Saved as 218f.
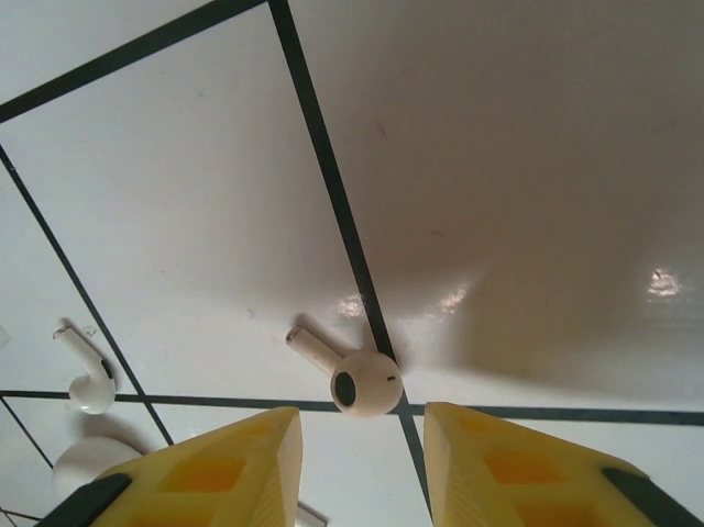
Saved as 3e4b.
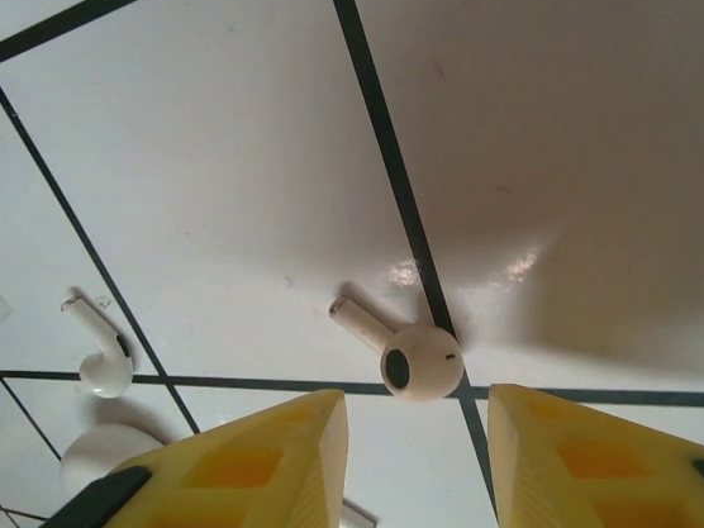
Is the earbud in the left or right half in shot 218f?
Left
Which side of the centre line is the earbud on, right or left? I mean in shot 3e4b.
Left
